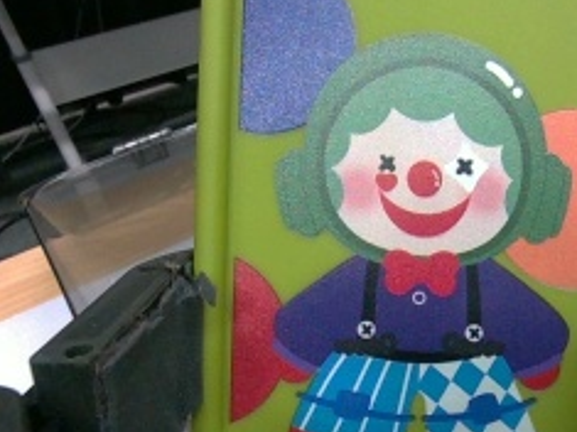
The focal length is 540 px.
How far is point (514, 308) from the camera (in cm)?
8.3
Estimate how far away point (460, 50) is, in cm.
8.1
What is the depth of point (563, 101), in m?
0.08
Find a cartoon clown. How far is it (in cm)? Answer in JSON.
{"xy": [423, 175], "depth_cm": 8.2}
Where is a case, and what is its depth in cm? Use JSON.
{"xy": [423, 99], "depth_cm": 8.2}
